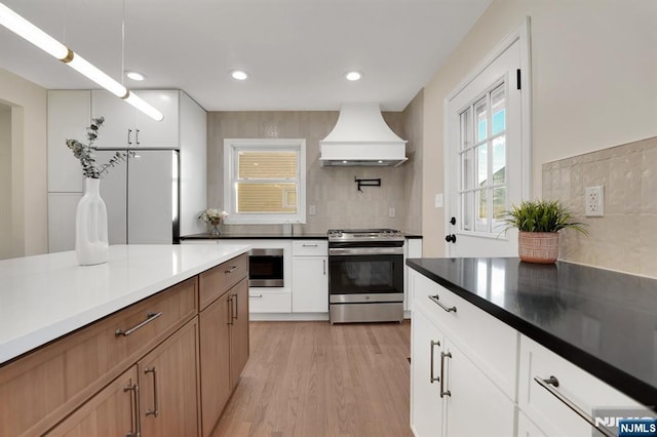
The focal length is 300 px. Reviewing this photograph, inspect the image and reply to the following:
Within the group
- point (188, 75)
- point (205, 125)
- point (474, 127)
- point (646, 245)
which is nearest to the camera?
point (646, 245)

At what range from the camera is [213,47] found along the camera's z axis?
2381 millimetres

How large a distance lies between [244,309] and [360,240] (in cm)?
146

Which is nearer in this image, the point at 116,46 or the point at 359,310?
the point at 116,46

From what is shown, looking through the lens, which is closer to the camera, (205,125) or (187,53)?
(187,53)

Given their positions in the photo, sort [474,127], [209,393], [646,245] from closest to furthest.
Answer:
[646,245] < [209,393] < [474,127]

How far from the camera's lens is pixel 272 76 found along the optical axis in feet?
9.36

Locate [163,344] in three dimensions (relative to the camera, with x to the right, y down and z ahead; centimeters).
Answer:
(-57, 44, 104)

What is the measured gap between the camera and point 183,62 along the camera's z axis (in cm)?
259

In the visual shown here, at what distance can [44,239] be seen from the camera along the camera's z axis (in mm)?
3129

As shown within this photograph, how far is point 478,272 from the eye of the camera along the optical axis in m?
1.12

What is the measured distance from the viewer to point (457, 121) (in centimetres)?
240

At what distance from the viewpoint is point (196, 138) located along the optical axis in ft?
11.5

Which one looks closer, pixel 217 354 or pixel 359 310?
pixel 217 354

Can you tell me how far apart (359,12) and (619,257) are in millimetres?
1938

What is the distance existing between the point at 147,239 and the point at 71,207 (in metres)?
0.89

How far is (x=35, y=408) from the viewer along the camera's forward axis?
1.85 ft

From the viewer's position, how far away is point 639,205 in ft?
3.25

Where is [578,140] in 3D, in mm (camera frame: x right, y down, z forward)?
(1038, -326, 1244)

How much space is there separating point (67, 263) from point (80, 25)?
5.97 feet

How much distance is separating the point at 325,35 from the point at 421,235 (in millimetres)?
2041

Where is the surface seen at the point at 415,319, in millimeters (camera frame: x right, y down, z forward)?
(414, 482, 1429)

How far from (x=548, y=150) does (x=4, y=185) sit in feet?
15.2
